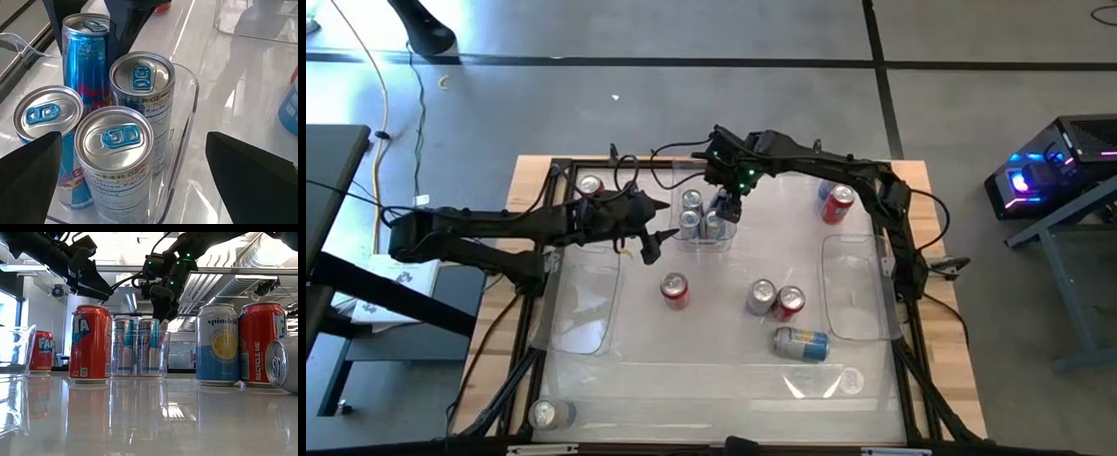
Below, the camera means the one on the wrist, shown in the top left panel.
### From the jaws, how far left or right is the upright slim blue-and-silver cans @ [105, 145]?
For the upright slim blue-and-silver cans @ [105, 145]: 0.016 metres to the left.

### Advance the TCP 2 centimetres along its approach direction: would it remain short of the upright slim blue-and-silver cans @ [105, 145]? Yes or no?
yes

